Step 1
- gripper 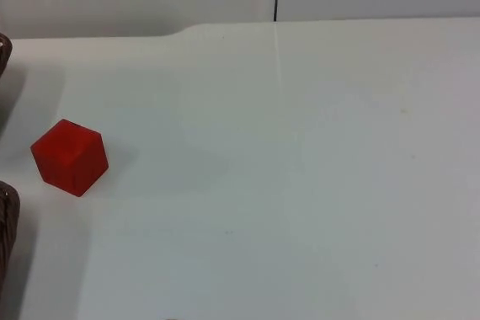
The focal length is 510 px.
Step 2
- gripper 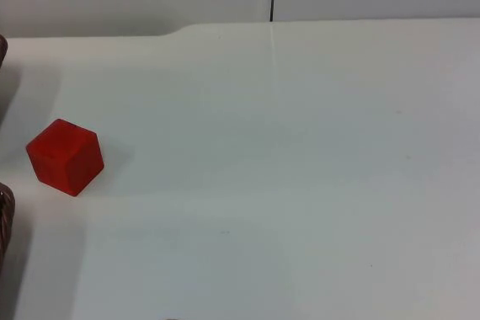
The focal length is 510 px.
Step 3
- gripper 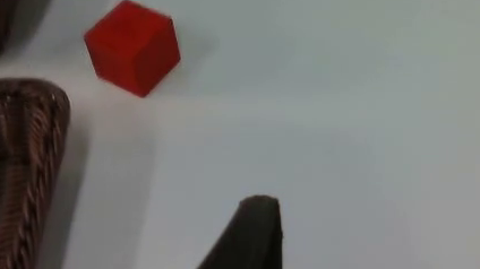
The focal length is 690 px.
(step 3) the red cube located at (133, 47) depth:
52.9 cm.
